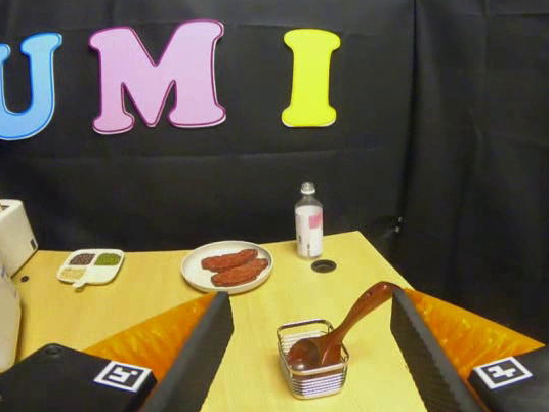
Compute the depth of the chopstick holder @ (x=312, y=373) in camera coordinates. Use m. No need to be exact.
0.34 m.
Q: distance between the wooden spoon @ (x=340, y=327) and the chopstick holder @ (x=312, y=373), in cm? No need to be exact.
7 cm.
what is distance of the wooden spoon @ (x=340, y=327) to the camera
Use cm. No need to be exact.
35 cm.
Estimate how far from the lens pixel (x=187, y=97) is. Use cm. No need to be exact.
77 cm.
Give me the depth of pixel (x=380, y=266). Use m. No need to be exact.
0.68 m.
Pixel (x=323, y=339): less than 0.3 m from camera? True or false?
False.
